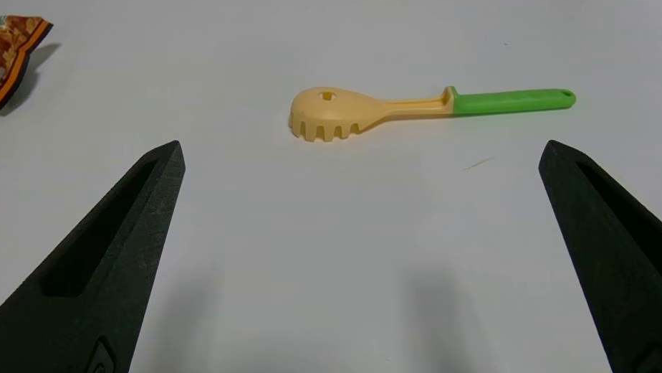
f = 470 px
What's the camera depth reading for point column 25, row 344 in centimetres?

7.2

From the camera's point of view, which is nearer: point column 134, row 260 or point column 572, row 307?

point column 134, row 260

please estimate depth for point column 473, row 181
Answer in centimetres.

28.6

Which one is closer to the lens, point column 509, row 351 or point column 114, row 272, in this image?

point column 114, row 272

